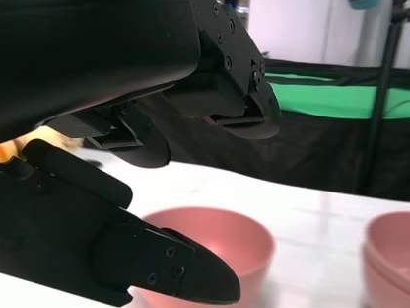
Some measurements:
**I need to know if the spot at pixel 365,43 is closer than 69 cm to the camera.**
No.

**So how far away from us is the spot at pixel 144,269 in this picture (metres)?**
~0.111 m.

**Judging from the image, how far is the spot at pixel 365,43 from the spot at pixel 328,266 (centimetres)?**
~142.0 cm.

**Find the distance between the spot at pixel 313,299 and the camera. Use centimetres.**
~32.8 cm.

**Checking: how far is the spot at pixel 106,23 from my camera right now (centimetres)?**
~7.2 cm.

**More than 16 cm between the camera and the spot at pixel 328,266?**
Yes.

